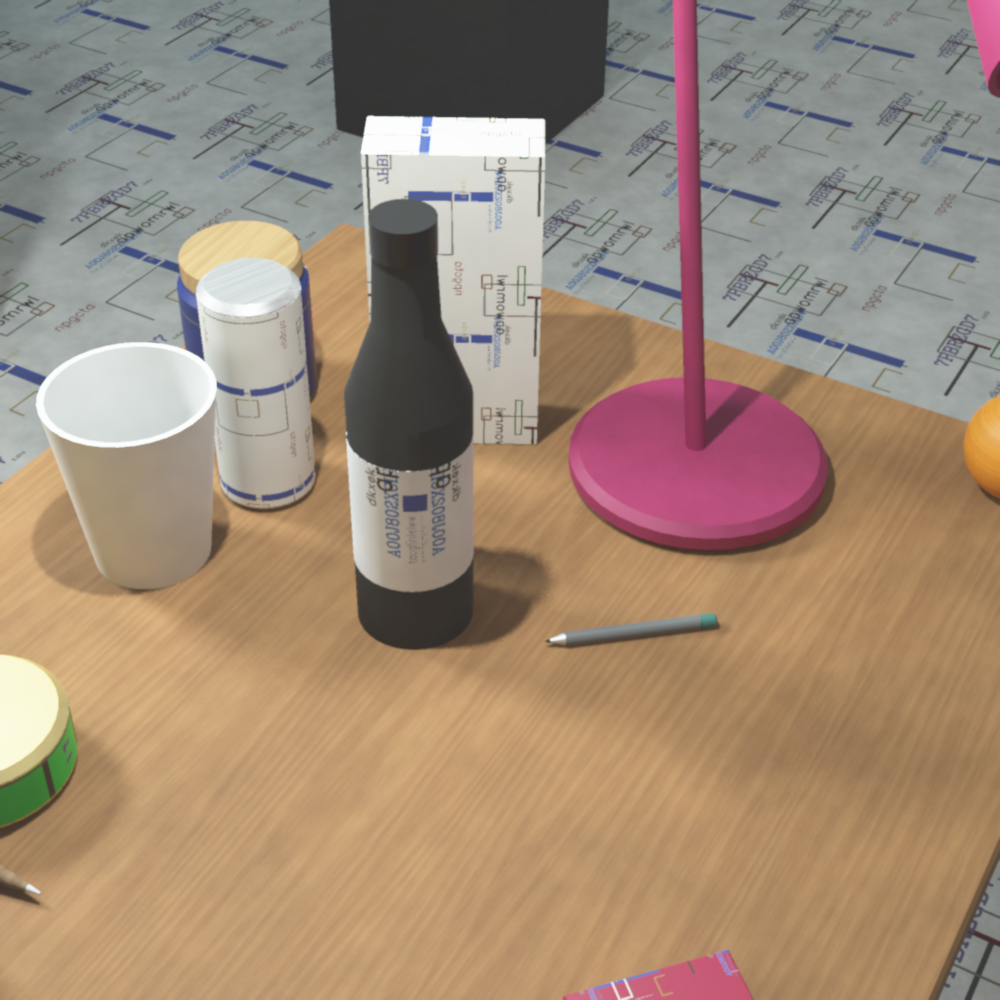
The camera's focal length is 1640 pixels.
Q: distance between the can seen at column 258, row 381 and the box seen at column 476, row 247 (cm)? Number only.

13.6

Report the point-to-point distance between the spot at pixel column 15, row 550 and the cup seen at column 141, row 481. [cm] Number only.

12.2

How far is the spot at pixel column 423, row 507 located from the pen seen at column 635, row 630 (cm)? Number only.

13.7

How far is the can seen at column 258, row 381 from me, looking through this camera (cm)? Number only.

84.9

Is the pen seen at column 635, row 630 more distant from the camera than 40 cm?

Yes

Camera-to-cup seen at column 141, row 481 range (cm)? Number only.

80.1

